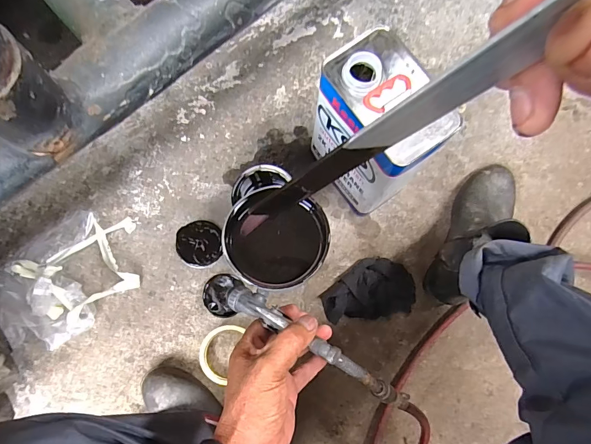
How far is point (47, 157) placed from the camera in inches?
10.15

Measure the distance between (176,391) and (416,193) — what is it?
532 mm

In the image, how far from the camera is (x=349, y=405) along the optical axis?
0.610 m

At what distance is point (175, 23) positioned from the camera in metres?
0.271

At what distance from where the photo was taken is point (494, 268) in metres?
0.494

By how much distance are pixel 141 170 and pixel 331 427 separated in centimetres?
56.4

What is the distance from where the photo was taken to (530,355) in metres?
0.353

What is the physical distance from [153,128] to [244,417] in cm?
59.7

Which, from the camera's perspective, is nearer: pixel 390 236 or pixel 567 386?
pixel 567 386

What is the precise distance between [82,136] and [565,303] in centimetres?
42.0

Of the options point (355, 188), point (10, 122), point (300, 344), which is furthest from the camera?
point (355, 188)

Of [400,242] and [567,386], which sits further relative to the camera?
[400,242]

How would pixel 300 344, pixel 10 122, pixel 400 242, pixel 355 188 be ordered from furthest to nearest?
pixel 400 242, pixel 355 188, pixel 300 344, pixel 10 122

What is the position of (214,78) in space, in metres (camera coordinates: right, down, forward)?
(-0.156, -0.271, 0.747)

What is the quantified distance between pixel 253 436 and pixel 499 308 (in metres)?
0.309

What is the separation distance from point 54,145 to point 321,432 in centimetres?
57.1

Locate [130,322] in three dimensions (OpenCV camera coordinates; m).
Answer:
(-0.286, 0.177, 0.637)

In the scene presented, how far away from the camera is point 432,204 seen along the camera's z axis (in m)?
0.691

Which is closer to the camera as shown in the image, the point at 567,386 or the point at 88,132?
the point at 88,132

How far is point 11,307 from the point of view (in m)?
0.564

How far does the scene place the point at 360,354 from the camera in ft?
2.085

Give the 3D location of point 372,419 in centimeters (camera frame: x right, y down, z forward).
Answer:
(12.8, 32.9, 60.5)

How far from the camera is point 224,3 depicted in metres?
0.278
